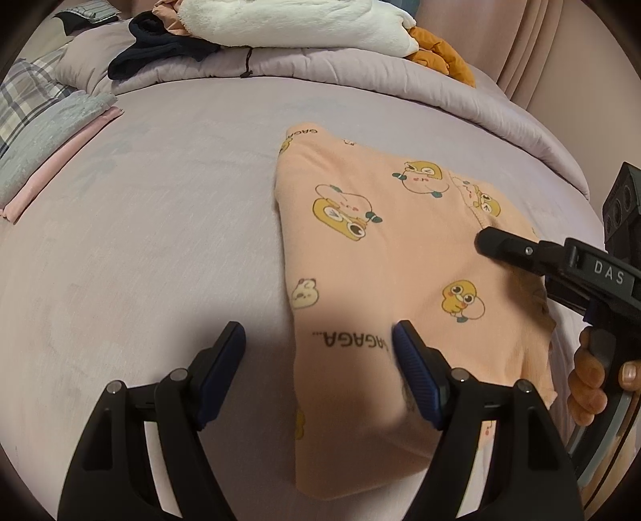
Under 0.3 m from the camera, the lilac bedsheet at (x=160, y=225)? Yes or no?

yes

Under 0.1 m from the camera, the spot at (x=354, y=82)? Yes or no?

no

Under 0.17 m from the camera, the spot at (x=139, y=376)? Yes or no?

yes

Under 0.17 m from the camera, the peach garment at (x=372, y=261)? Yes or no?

yes

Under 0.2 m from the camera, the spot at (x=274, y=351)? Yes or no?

yes

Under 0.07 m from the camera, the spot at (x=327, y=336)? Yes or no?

no

